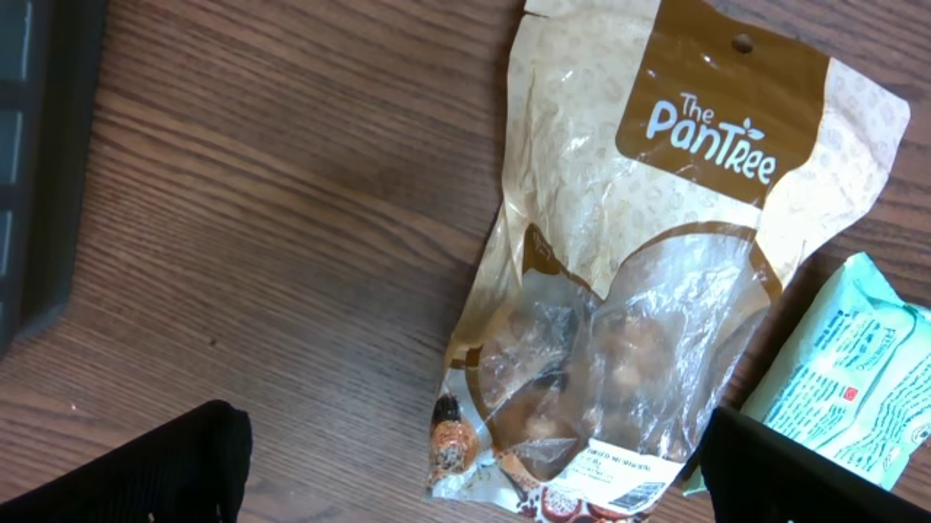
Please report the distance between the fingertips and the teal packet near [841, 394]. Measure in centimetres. Distance is 17.9 cm.
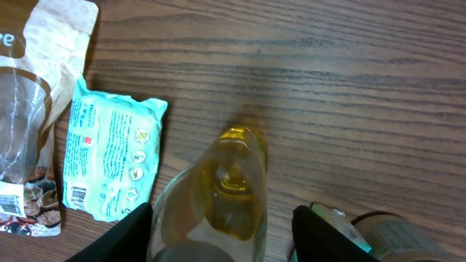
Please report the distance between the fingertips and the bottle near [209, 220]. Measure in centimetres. Distance is 3.0 cm.
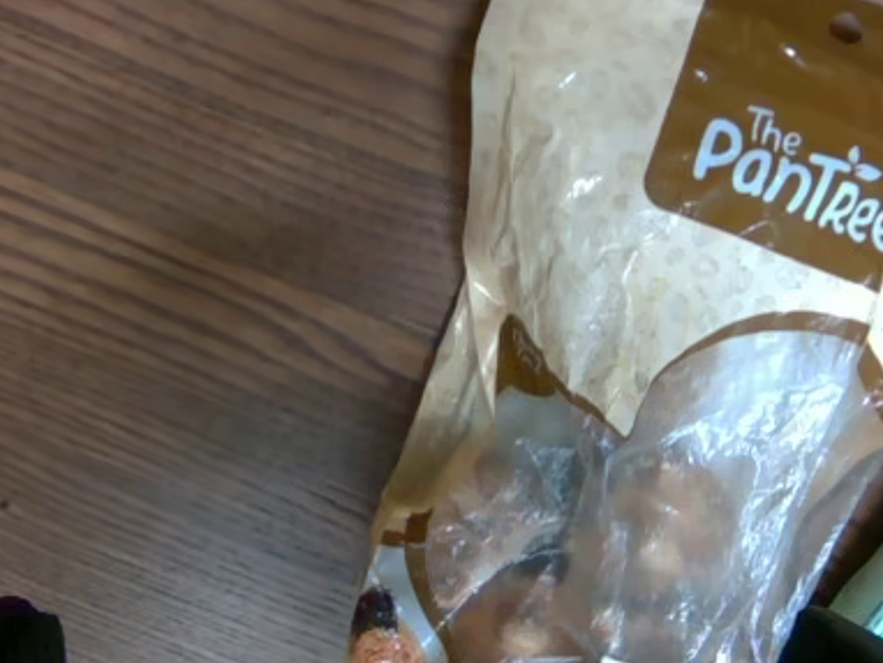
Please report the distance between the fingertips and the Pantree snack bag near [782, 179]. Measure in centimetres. Distance is 12.7 cm.
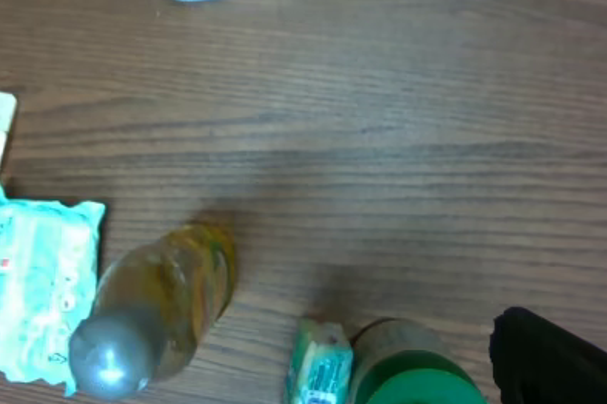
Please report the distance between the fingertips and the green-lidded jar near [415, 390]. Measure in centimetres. Distance is 18.2 cm.
